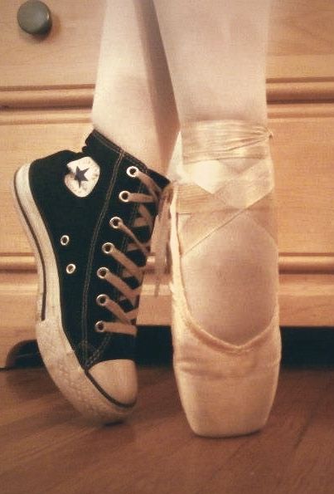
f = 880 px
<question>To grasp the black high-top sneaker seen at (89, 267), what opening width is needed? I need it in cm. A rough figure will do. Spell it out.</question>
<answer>eight centimetres</answer>
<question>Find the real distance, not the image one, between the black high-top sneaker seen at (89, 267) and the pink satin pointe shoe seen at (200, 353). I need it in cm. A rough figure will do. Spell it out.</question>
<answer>twelve centimetres</answer>
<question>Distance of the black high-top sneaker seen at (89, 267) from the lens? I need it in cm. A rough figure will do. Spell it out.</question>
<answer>seventy centimetres</answer>
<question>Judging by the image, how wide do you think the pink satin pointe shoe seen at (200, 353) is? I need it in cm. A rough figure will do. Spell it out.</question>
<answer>eight centimetres</answer>
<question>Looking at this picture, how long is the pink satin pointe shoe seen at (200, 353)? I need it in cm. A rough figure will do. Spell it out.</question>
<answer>twenty-four centimetres</answer>
